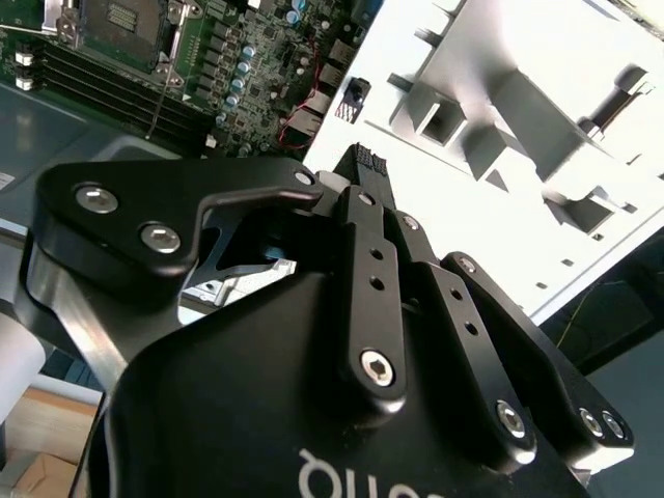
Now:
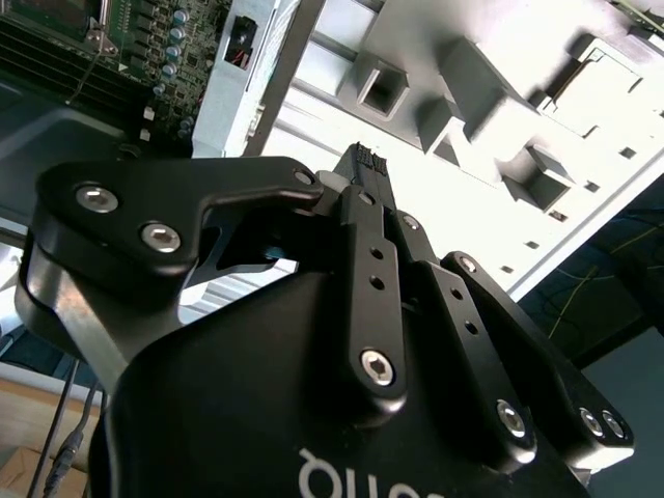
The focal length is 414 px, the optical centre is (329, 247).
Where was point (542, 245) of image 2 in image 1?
[576, 262]
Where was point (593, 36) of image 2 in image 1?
[644, 71]
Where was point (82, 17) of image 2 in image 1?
[153, 51]
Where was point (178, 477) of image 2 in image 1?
on the gripper
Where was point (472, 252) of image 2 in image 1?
[509, 270]
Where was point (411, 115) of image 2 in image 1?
[461, 143]
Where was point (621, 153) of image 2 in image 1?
[660, 176]
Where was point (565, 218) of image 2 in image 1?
[602, 237]
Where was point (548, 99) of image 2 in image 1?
[596, 128]
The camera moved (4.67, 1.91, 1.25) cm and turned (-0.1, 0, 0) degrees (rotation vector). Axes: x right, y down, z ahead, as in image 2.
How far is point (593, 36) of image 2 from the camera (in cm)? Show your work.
Same point in image 1: (644, 71)
Lens distortion: small
Without the rotation = (644, 71) rotated by (0.1, 0, 0) degrees = (644, 70)
Parallax in x = 644 - 593 = 51 px
Pixels from centre = 644 - 329 = 315 px
Depth = (focal length * move right - pixels from centre * move ahead) / parallax = (414 * 4.67 - 315 * 1.25) / 51 = (1933.38 - 393.75) / 51 = 1539.63 / 51 = 30.2 cm
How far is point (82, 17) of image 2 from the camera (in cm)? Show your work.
Same point in image 1: (153, 51)
Lens distortion: small
Without the rotation = (153, 51) rotated by (0.1, 0, 0) degrees = (153, 50)
Parallax in x = 153 - 82 = 71 px
Pixels from centre = 153 - 329 = -176 px
Depth = (focal length * move right - pixels from centre * move ahead) / parallax = (414 * 4.67 - (-176) * 1.25) / 71 = (1933.38 - (-220)) / 71 = 2153.38 / 71 = 30.3 cm
